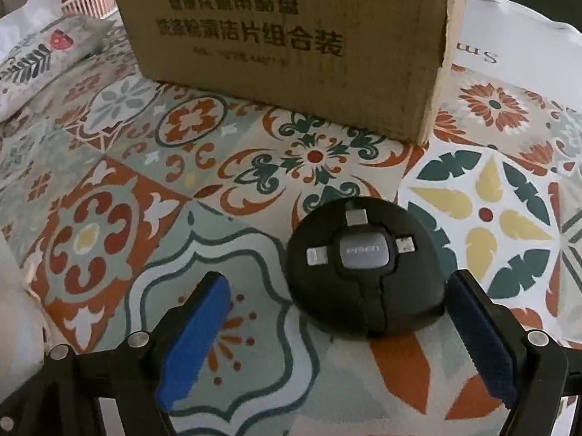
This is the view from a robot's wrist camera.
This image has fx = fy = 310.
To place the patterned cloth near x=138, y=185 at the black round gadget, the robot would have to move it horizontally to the right in the image.
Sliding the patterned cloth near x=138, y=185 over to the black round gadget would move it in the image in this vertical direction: down.
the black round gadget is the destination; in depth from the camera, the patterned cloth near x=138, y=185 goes closer
